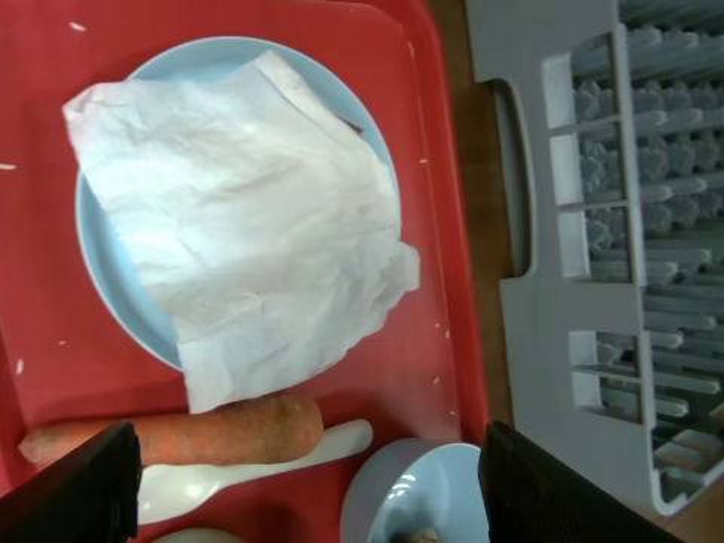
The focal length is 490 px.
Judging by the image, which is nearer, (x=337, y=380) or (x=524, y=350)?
(x=337, y=380)

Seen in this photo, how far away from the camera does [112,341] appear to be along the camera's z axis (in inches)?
9.25

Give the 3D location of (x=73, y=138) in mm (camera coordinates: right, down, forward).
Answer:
(-127, -59, 203)

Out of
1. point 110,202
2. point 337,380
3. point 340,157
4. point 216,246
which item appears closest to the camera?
point 110,202

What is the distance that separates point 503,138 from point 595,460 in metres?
0.247

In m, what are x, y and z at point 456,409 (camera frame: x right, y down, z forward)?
(0.069, 0.103, 0.372)

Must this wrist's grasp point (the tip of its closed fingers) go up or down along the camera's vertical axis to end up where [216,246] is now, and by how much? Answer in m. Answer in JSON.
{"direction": "up", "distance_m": 0.046}

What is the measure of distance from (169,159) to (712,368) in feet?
1.542

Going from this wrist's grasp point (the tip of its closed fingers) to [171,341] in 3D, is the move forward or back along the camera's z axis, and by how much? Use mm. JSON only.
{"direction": "forward", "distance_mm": 137}

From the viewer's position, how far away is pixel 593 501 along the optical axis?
0.066 metres

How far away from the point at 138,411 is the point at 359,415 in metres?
0.141

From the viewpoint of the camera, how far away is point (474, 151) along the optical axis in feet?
1.248

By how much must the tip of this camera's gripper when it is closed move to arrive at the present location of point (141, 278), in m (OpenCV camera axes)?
(-0.091, -0.031, 0.120)

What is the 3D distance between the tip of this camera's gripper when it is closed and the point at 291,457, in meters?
0.179

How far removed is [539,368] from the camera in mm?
387

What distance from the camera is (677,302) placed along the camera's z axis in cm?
45.7

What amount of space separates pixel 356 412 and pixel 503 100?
254mm

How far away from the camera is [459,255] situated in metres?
0.355

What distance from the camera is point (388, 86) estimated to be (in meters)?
0.331

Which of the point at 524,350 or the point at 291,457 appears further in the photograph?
the point at 524,350

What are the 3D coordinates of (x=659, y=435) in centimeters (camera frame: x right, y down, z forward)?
(25.0, 13.9, 43.6)

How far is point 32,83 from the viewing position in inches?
8.36

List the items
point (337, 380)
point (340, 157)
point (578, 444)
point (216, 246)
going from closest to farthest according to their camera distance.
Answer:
point (216, 246) < point (340, 157) < point (337, 380) < point (578, 444)

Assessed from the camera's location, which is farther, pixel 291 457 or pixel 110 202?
pixel 291 457

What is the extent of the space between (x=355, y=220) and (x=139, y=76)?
12.6 centimetres

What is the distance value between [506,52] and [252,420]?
0.302 metres

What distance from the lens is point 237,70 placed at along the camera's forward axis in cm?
23.9
